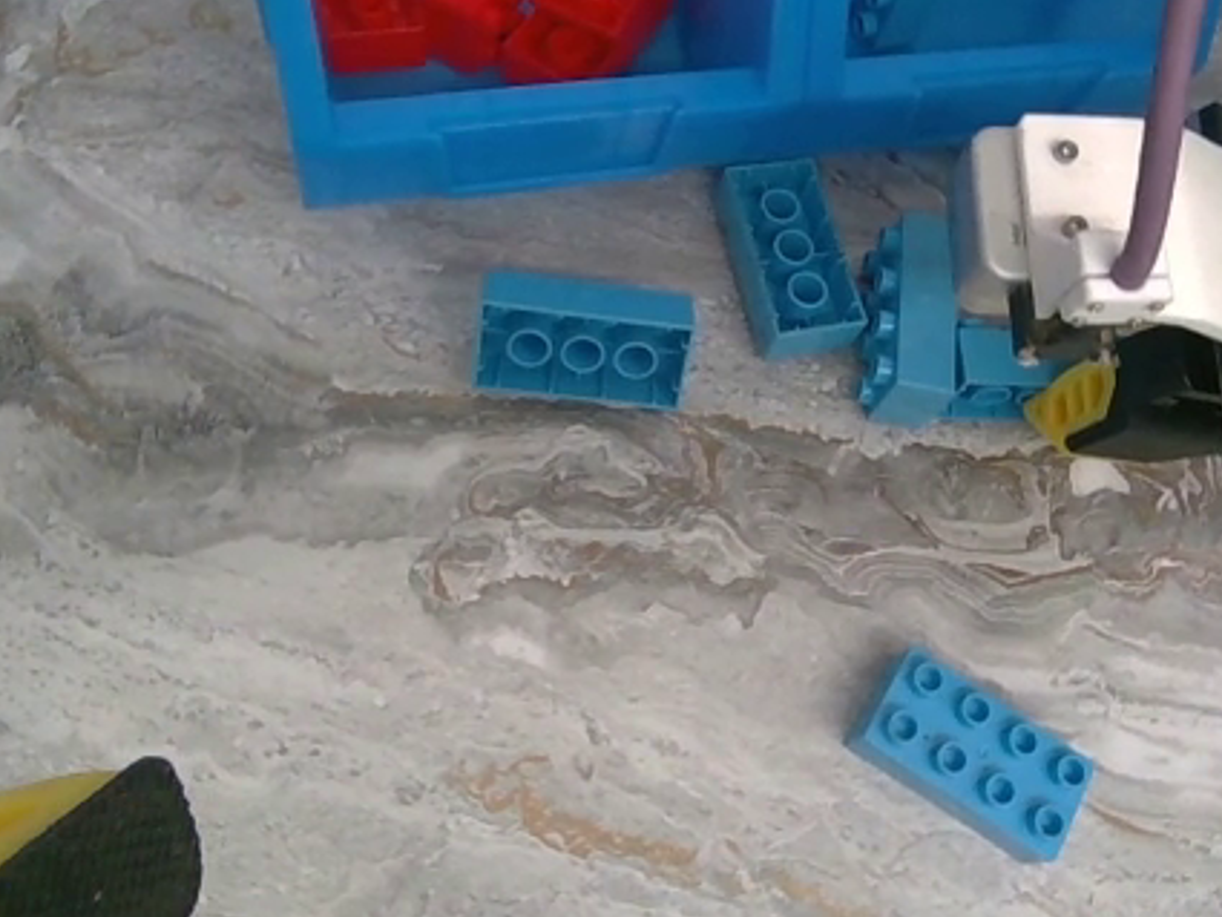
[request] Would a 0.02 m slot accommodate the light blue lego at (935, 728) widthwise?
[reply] No
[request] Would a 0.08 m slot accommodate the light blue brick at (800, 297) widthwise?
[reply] Yes
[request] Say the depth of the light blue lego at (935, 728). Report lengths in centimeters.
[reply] Looks like 32.1 cm.
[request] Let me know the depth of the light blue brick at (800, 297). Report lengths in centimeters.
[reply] Somewhere near 37.0 cm.
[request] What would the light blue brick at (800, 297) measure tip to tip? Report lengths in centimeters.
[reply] Probably 6.7 cm.
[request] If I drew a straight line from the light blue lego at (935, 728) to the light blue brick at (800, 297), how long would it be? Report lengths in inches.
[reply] About 5.6 in.
